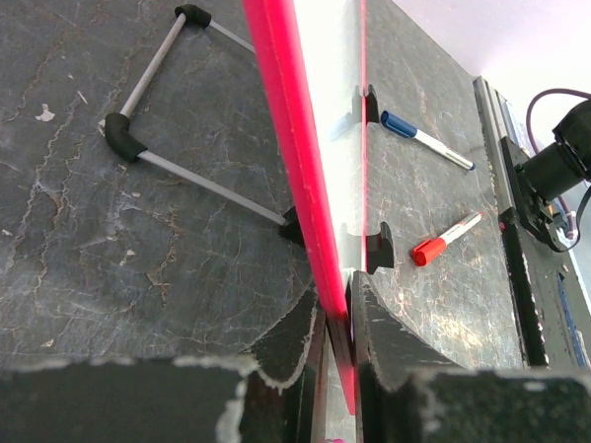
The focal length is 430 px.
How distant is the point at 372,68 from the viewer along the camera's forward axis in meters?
0.46

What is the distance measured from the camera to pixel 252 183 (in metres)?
0.26

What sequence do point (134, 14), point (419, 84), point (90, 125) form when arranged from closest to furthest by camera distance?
point (90, 125) → point (134, 14) → point (419, 84)

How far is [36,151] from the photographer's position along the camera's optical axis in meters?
0.20

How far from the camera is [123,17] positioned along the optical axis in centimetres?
27.5

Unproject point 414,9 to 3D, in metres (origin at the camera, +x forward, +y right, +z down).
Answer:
(0.698, 0.200, -0.356)

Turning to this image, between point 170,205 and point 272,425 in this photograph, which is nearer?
point 272,425

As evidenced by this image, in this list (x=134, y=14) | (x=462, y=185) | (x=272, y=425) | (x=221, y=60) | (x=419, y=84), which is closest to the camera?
(x=272, y=425)

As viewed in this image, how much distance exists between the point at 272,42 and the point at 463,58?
0.80 m

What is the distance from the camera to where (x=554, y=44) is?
70.4cm

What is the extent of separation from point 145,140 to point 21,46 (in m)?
0.07

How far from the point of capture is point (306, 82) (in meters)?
0.07

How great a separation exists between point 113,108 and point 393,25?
0.49 metres

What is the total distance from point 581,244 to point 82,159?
2.058ft

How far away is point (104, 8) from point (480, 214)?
0.36m

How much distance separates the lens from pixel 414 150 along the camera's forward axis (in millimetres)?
412

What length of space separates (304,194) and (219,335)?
13.1 cm

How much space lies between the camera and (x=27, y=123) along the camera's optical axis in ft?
0.66

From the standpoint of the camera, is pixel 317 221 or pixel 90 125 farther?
pixel 90 125

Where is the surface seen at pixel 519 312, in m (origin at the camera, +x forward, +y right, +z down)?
(0.372, 0.207, 0.084)

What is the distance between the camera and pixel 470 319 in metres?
0.31

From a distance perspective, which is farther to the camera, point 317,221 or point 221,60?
point 221,60

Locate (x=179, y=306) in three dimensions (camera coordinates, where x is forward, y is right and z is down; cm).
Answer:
(19.1, -4.9, 3.7)
